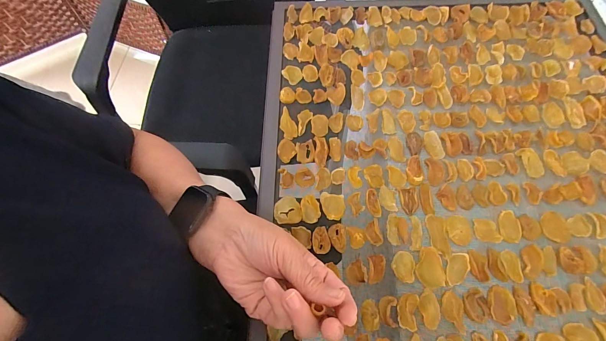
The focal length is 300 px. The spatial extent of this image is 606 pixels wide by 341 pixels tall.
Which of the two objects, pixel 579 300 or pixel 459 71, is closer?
pixel 579 300

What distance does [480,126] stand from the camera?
1.276ft

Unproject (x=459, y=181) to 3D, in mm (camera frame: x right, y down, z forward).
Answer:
(186, 13, 360)

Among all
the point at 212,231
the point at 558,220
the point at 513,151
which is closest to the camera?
the point at 212,231

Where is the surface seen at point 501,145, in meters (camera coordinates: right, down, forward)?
(0.246, -0.031, 0.374)

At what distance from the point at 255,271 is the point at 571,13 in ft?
1.864

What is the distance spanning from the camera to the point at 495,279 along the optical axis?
0.309m

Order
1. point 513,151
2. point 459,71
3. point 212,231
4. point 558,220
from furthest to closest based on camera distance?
point 459,71, point 513,151, point 558,220, point 212,231

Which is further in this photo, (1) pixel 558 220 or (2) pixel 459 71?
(2) pixel 459 71

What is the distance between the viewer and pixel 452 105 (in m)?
0.403

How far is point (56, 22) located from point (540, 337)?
1.827 metres

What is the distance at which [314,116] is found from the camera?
0.391 metres

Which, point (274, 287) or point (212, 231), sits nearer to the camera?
point (274, 287)

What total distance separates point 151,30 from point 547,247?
1.429 metres

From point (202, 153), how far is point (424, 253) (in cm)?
37.4

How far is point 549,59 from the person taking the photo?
422 millimetres

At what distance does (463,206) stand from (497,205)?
0.135ft

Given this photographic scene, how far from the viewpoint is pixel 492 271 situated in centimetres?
31.2

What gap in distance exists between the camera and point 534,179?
0.359 meters

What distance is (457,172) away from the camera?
362mm

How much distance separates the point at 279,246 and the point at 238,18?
0.955 metres

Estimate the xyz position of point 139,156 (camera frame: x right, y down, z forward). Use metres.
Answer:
(-0.175, -0.015, 0.324)

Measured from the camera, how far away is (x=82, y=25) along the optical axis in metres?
1.377
